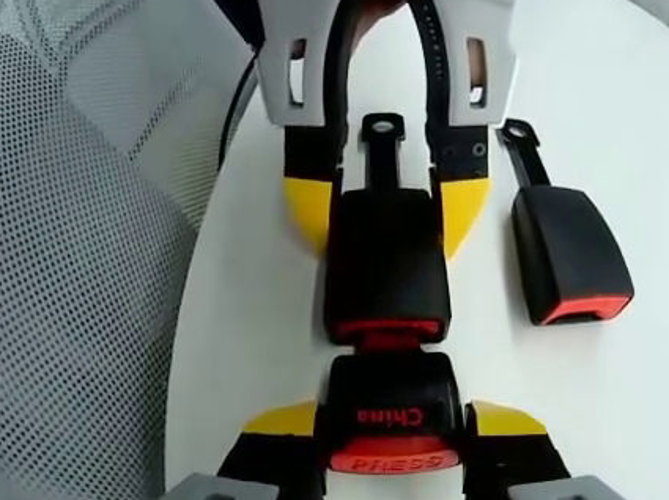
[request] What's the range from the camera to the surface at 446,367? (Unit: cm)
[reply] Depth: 11.8 cm.
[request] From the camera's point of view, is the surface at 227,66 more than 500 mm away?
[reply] No
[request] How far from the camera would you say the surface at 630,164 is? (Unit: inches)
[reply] Around 7.5 in.
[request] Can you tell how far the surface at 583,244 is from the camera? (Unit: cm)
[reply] It's about 12.2 cm away.
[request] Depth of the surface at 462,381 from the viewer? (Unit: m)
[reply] I'd say 0.128 m.
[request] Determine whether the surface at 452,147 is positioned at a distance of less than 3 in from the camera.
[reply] No
